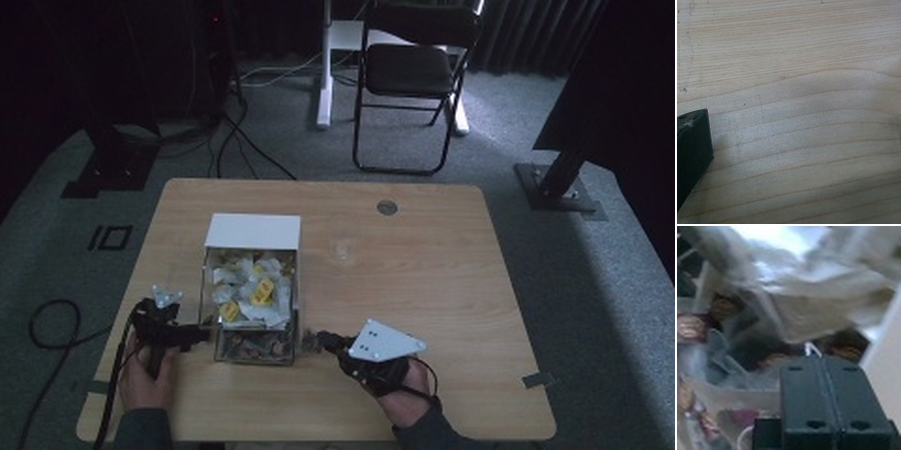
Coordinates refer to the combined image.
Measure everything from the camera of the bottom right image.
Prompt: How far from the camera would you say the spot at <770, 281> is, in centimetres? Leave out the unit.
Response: 15

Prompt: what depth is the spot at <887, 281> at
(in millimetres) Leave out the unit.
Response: 175

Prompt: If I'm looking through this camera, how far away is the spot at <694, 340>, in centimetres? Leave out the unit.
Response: 26

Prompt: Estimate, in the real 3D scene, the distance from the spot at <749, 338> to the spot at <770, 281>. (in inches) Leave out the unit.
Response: 3

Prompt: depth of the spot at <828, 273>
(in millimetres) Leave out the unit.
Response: 155

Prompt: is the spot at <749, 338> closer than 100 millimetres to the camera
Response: no

